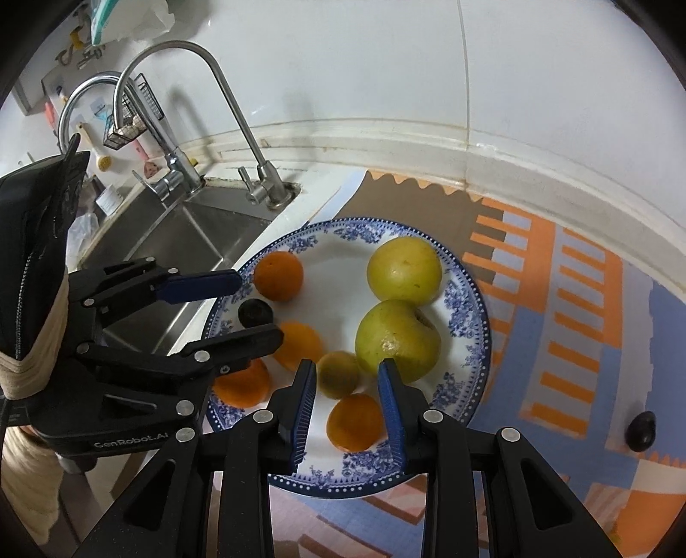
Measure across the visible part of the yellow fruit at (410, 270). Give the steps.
Physical size ≈ 4.8 cm
Endpoints: (368, 264), (441, 275)
Size in the image = √((441 - 368)² + (275 - 264)²) = 74 px
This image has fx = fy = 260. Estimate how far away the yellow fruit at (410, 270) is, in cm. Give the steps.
Depth = focal length · physical size / size in the image = 260 · 4.8 / 74 = 16.9 cm
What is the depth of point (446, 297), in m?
0.176
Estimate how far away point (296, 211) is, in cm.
28.6
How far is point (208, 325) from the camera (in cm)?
20.4
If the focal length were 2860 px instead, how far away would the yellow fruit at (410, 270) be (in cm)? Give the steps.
Depth = focal length · physical size / size in the image = 2860 · 4.8 / 74 = 185.5 cm
